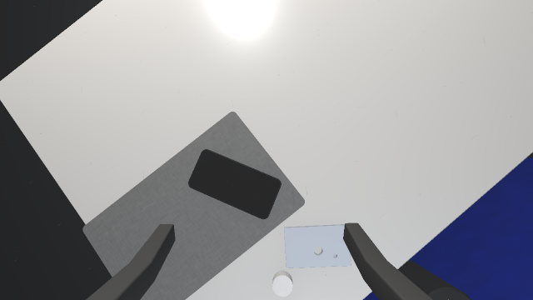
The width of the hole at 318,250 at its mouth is 15 mm.
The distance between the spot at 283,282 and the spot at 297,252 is 54 mm.
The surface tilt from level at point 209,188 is 0°.
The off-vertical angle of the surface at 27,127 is 90°.
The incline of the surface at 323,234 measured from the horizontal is 0°.
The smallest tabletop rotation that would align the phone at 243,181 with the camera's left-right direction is 23°.
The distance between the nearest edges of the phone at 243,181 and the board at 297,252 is 33 mm.
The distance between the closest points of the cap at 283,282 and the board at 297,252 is 8 mm.
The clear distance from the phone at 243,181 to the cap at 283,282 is 93 mm.
